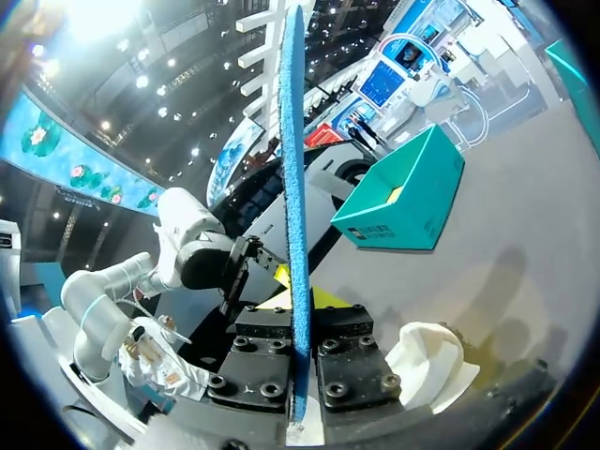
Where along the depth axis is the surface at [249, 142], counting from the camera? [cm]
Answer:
629.4
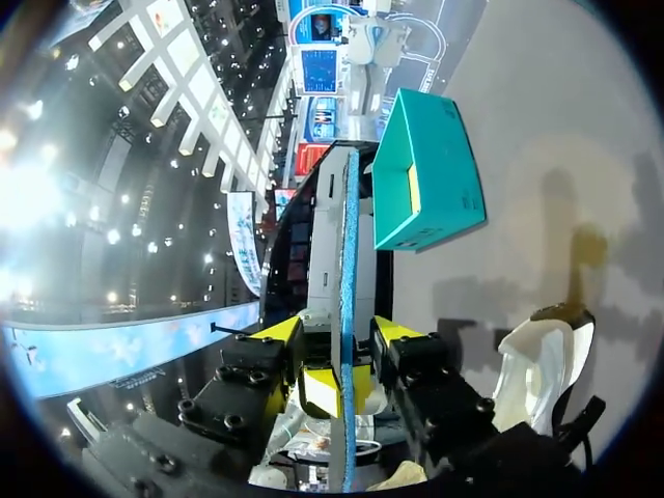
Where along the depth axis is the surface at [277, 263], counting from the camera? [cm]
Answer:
273.3
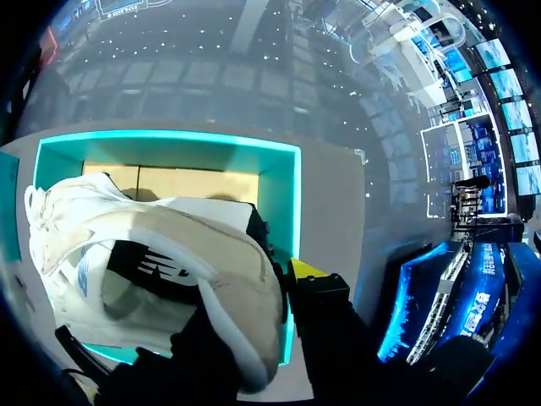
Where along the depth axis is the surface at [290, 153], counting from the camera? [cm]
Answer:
19.3
